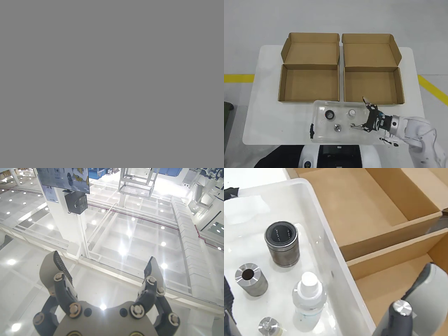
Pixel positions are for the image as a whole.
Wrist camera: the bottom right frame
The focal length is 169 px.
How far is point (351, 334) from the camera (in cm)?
24.0
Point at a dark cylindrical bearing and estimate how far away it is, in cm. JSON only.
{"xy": [282, 244], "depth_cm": 25.1}
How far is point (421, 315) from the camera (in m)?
0.08
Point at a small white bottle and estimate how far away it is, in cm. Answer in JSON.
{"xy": [307, 301], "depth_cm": 17.0}
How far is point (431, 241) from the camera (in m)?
0.28
